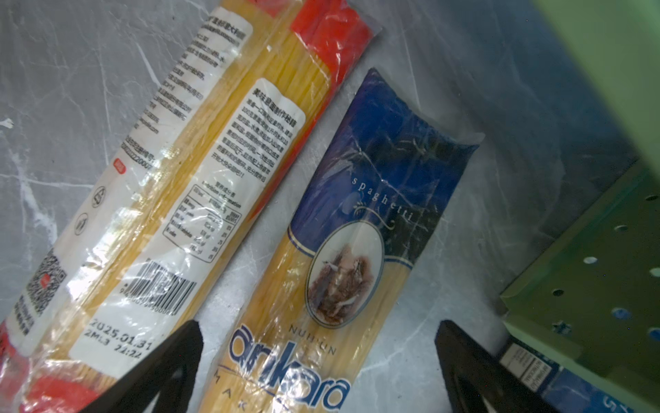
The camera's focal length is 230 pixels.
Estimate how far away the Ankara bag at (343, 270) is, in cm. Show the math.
Physical span: about 7.4 cm
Edges: (282, 238), (396, 298)
Span in pixels = sqrt((396 - 282)^2 + (298 - 238)^2) = 129 px
Depth = focal length * physical span / span in pixels = 230 * 7.4 / 129 = 13.2 cm
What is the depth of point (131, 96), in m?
0.149
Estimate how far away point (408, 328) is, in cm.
15.7
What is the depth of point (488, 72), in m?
0.165
